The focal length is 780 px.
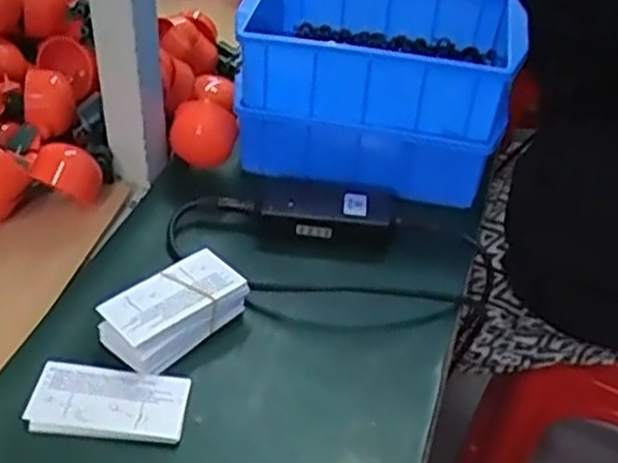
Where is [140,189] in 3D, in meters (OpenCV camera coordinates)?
(-0.157, -0.039, 0.722)

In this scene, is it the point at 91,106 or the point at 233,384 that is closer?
the point at 233,384

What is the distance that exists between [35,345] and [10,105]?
0.248 metres

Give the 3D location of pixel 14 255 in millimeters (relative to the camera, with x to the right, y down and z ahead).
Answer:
(-247, 20, 646)

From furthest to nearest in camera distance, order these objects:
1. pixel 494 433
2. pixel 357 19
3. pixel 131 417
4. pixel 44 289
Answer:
pixel 494 433
pixel 357 19
pixel 44 289
pixel 131 417

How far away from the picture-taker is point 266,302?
621mm

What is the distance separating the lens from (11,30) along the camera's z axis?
0.754 meters

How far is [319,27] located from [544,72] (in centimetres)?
23.4

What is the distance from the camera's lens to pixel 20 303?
601mm

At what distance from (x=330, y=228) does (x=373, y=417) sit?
0.183 meters

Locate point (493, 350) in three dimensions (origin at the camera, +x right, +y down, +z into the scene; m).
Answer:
(0.236, 0.153, 1.015)

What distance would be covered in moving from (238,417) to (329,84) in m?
0.303

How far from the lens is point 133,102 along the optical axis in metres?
0.670

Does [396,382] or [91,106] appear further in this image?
[91,106]

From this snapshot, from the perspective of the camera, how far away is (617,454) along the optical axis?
145.4cm

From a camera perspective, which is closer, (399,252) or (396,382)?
(396,382)

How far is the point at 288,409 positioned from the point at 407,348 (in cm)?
11.1

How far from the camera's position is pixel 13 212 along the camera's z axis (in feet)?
2.252

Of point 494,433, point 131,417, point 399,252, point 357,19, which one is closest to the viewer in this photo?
point 131,417

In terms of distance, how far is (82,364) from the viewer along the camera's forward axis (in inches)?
21.99

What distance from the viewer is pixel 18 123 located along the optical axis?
70.7 centimetres

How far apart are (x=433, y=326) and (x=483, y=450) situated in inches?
26.66

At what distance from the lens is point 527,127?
187.5 cm
